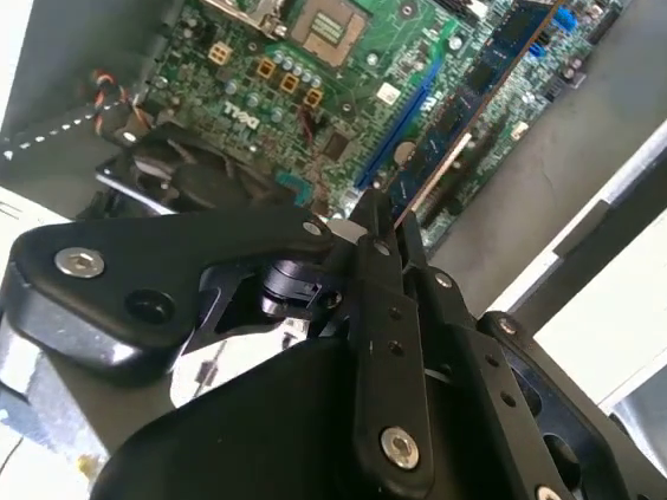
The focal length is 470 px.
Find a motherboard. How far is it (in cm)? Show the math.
Location: (317, 65)
Opposite edges: (180, 14), (540, 112)
Apparent span = sqrt((540 - 180)^2 + (112 - 14)^2) = 373 px
Physical span ≈ 25.8 cm
Distance = focal length * physical span / apparent span = 470 * 25.8 / 373 = 32.5 cm
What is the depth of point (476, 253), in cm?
33.0
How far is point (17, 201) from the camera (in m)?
0.20
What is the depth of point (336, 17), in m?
0.31
